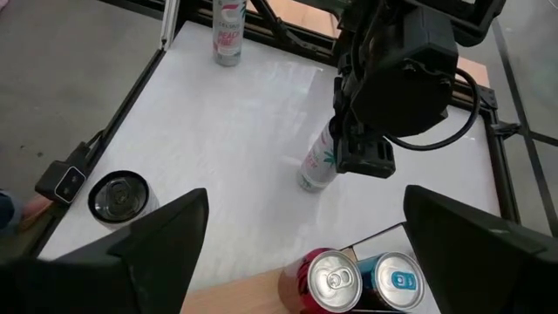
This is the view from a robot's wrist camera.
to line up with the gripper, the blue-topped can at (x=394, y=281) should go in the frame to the left.
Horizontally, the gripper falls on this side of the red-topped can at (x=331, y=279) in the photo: left
